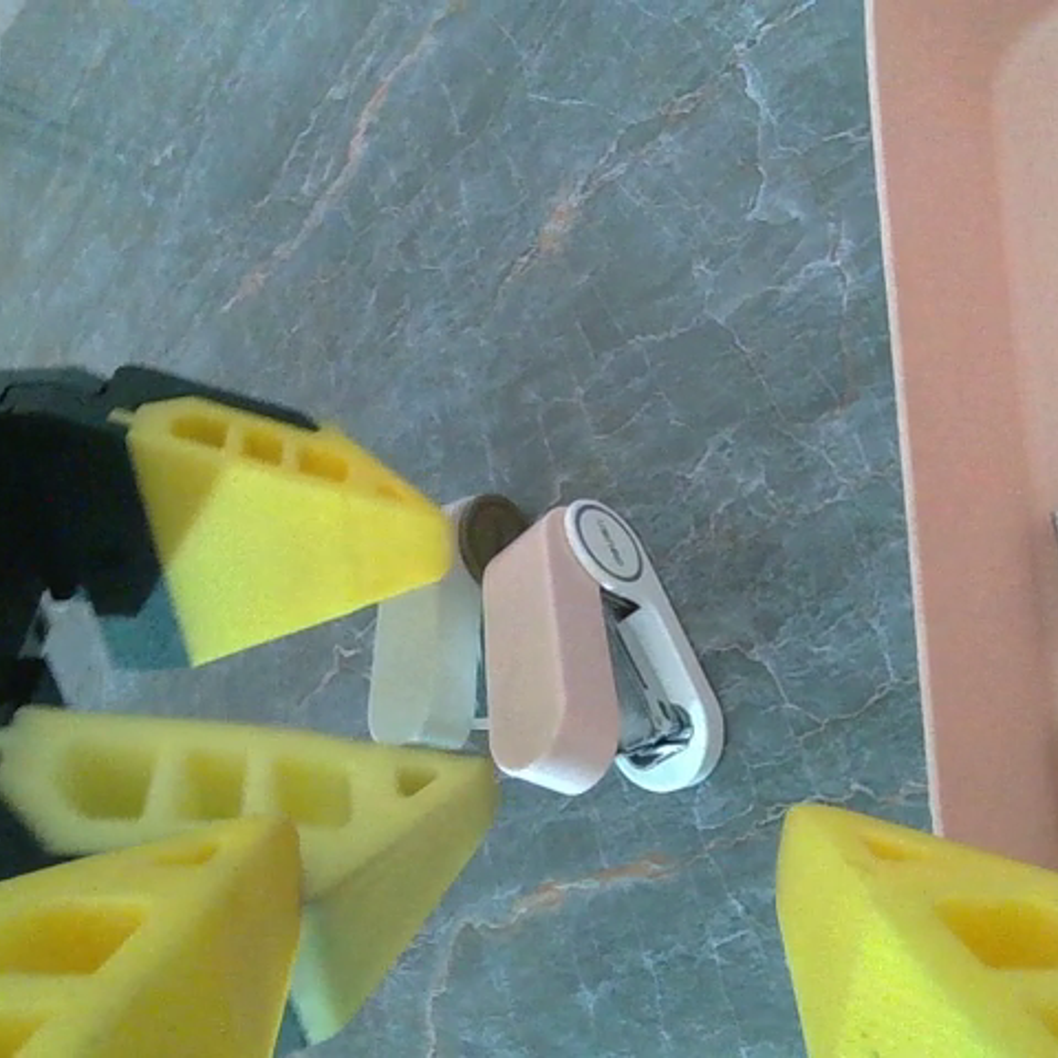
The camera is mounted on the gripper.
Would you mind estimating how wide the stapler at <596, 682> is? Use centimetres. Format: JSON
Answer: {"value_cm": 4.4}
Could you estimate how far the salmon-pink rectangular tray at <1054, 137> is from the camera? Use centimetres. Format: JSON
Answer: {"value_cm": 15.4}
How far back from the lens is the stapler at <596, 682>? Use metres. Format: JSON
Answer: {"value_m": 0.168}
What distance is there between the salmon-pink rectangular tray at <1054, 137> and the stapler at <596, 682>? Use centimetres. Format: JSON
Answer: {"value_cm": 13.0}
